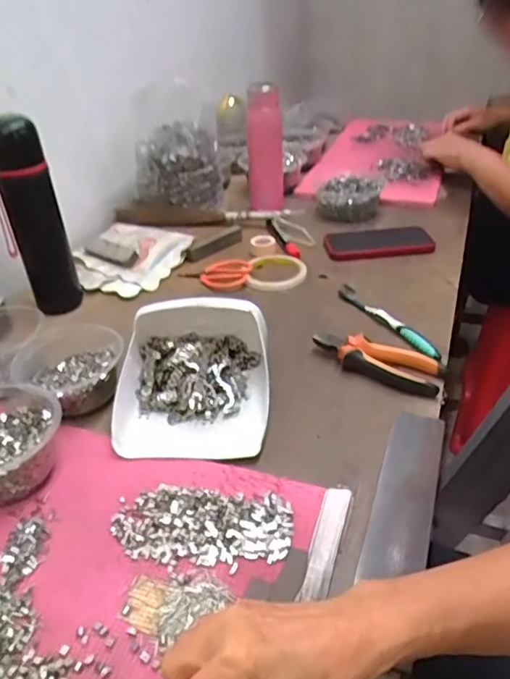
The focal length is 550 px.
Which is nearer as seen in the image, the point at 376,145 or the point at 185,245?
the point at 185,245

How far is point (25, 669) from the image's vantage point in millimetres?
362

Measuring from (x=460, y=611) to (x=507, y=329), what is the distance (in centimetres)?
135.9

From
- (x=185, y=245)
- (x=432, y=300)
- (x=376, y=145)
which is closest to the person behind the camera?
(x=432, y=300)

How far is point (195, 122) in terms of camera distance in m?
0.96

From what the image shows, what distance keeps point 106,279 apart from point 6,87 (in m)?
0.29

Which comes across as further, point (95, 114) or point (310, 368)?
point (95, 114)

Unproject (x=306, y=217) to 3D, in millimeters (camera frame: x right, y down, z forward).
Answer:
(92, -217, 971)

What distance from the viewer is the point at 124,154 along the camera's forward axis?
99.8cm

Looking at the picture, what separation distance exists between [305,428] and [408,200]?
64.5 cm

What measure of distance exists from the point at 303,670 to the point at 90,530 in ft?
0.76

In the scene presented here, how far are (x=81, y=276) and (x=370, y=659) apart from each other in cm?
67.5

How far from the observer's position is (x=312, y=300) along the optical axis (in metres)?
0.76

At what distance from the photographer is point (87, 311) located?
764 millimetres

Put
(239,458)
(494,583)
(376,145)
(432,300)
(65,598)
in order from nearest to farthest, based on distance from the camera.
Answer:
(494,583), (65,598), (239,458), (432,300), (376,145)

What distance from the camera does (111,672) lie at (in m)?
0.36

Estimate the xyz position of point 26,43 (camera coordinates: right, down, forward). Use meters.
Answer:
(-0.334, -0.433, 0.799)

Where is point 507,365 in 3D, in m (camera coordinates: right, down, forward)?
(0.665, 0.070, 1.438)

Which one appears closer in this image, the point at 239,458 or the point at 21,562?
the point at 21,562

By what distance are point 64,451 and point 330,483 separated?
0.26m

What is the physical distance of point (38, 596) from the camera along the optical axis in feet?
1.34

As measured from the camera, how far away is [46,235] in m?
0.72

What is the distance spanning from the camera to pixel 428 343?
634mm
